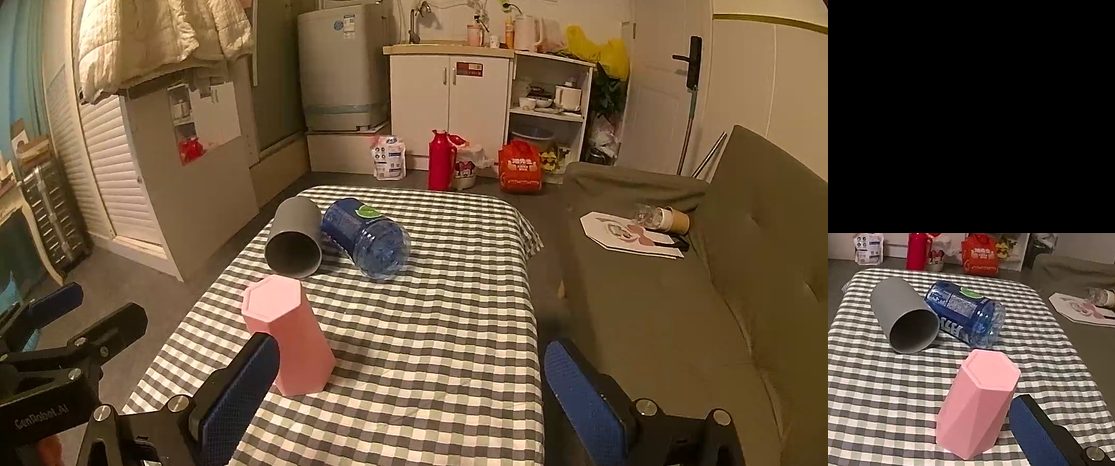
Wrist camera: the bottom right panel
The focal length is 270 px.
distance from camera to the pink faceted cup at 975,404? 8.7 inches
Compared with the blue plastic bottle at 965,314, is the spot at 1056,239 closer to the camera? no
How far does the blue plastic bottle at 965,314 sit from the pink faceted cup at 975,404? 7.0 inches
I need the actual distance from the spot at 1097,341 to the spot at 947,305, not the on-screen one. 28.3 inches
